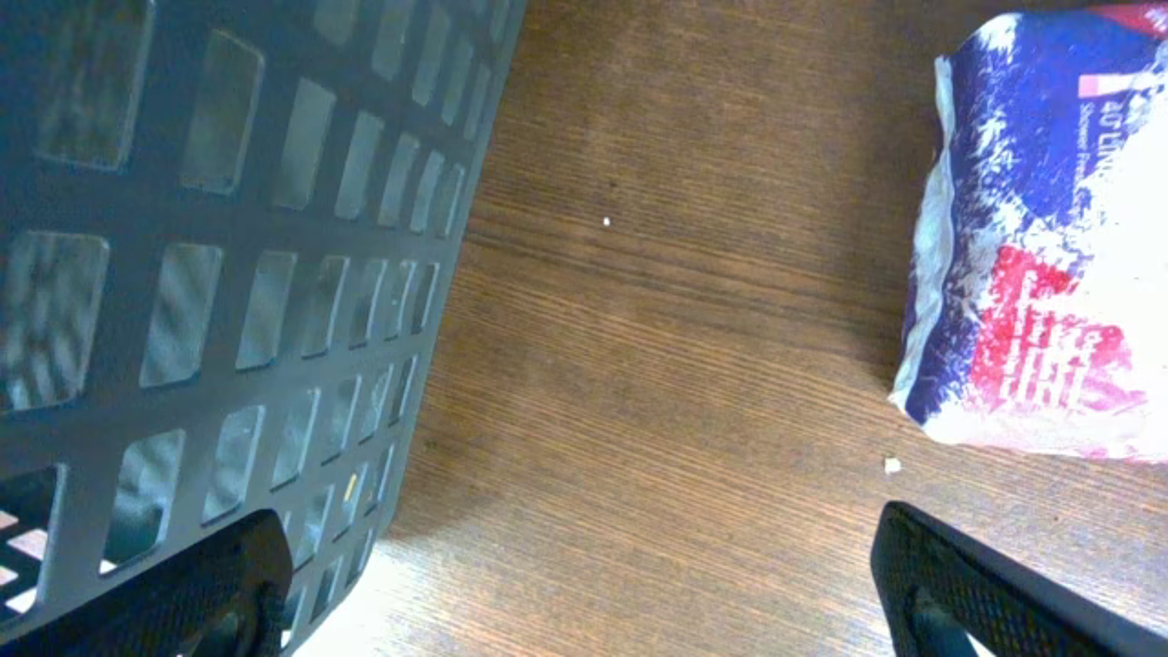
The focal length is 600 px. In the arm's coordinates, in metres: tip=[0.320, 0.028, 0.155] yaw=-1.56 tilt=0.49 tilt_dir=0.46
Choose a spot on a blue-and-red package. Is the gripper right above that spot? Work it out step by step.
Blue-and-red package: at (1032, 375)
Spot straight below the gripper: (670, 401)
Offset right in the image ≈ 0.111 m
Offset up in the image ≈ 0.020 m
Image right, in the arm's axes = (cos(yaw), sin(yaw)) = (cos(-1.56), sin(-1.56)) = (0.011, -1.000)
Image up, in the arm's axes = (-sin(yaw), cos(yaw)) = (1.000, 0.011)
Move = offset right × image right + offset up × image up = 0.111 × (0.011, -1.000) + 0.020 × (1.000, 0.011) = (0.021, -0.111) m
Target = tip + move = (0.320, 0.028) + (0.021, -0.111) = (0.341, -0.083) m
Distance to move = √(0.021² + (-0.111)²) = 0.113 m
Lined up (within 0.02 m)? 0.113 ≥ 0.02, so no
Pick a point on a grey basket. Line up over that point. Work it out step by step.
Grey basket: at (245, 137)
Spot straight below the gripper: (670, 401)
Offset right in the image ≈ -0.066 m
Offset up in the image ≈ 0.069 m
Image right, in the arm's axes = (cos(yaw), sin(yaw)) = (cos(-1.56), sin(-1.56)) = (0.011, -1.000)
Image up, in the arm's axes = (-sin(yaw), cos(yaw)) = (1.000, 0.011)
Move = offset right × image right + offset up × image up = -0.066 × (0.011, -1.000) + 0.069 × (1.000, 0.011) = (0.068, 0.067) m
Target = tip + move = (0.320, 0.028) + (0.068, 0.067) = (0.388, 0.095) m
Distance to move = √(0.068² + 0.067²) = 0.095 m
Lined up before moving (within 0.02 m)? 0.095 ≥ 0.02, so no
